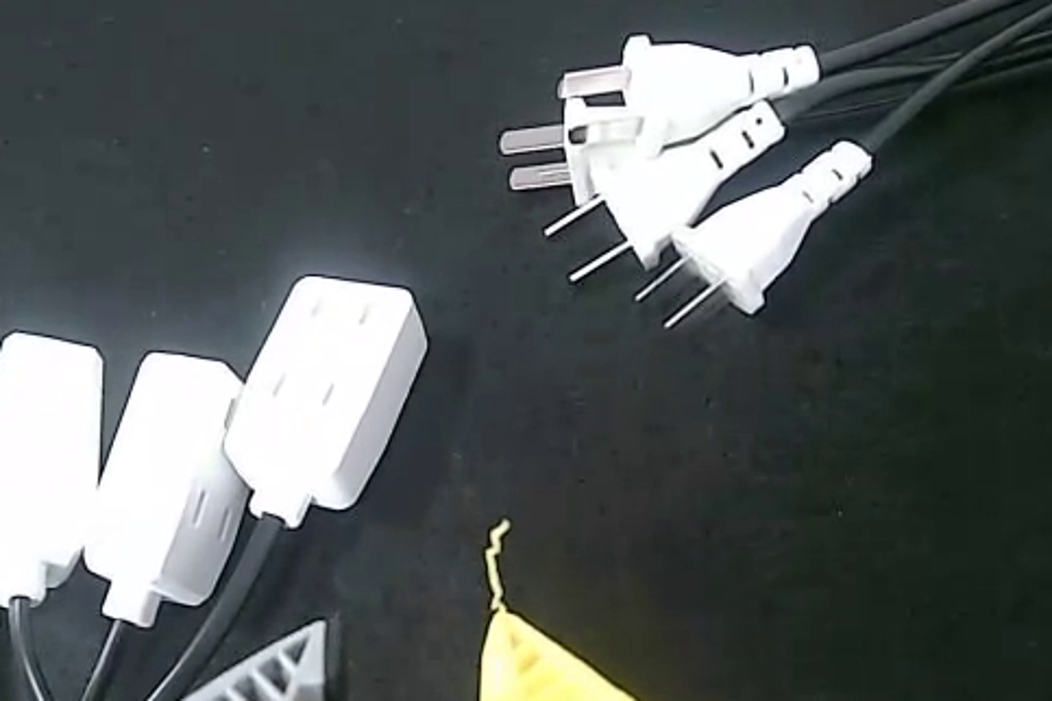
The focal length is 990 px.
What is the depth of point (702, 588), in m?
0.191
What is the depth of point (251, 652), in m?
0.210
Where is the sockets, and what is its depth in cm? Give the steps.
Position in the image: (157, 486)
Opposite edges: (136, 623), (211, 359)
Size in the image = √((211 - 136)² + (623 - 359)²) = 274 px
Real size ≈ 5.8 cm
Distance = focal length · real size / size in the image = 990 · 5.8 / 274 = 21.0 cm
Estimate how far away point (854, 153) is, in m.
0.204
